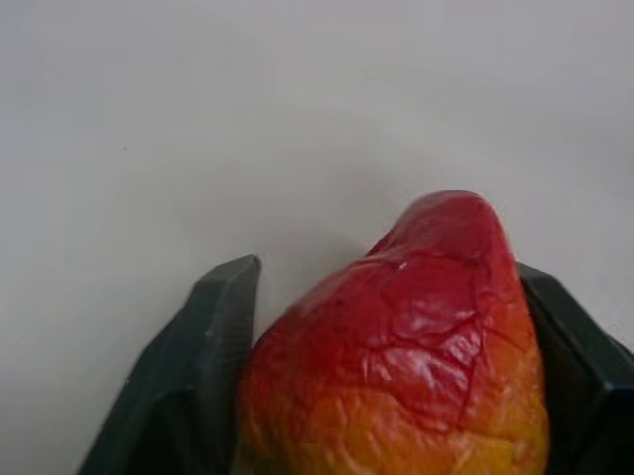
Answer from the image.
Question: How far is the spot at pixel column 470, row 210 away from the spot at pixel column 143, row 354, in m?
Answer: 0.066 m

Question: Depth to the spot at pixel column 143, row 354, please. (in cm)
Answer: Close to 6.3 cm.

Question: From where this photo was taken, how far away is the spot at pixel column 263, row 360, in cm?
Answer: The depth is 6.5 cm.

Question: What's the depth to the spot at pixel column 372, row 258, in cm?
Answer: It's roughly 7.2 cm from the lens.

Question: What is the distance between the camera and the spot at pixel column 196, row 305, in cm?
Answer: About 7.1 cm from the camera.

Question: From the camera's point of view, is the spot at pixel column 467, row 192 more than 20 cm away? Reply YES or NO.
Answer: NO

